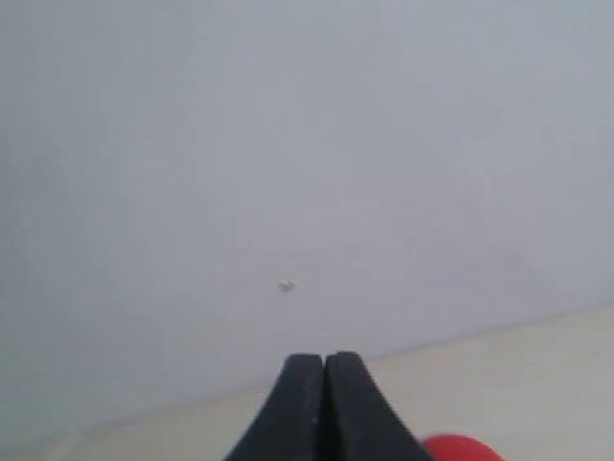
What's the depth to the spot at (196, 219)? About 81.1 cm.
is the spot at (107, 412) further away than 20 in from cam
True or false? true
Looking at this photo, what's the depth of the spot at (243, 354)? Estimated at 87.5 cm.
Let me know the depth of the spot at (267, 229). Its depth is about 78.4 cm.
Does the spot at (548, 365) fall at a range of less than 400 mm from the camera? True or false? false
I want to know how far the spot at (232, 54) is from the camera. 70.7 cm or so.
